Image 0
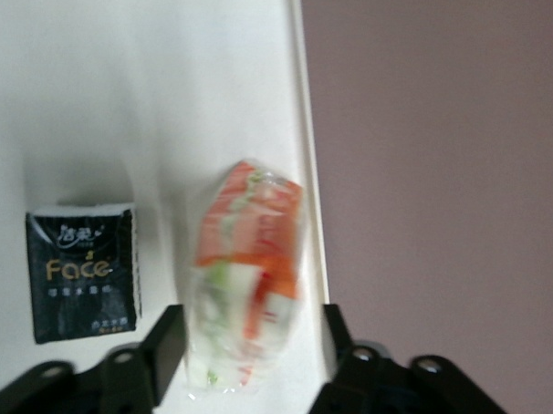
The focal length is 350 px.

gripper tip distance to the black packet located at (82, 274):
10.5 centimetres.
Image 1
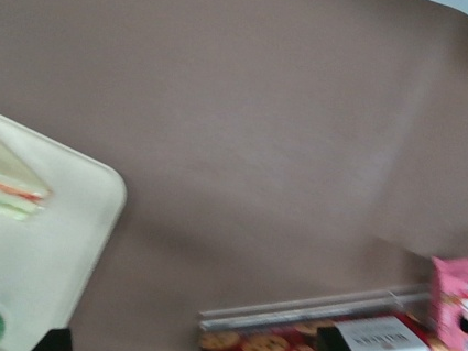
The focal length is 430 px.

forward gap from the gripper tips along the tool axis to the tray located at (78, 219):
33.0 centimetres.
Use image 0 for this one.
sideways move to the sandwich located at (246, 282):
Left 0.3 centimetres.
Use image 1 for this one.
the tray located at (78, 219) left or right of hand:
Left.
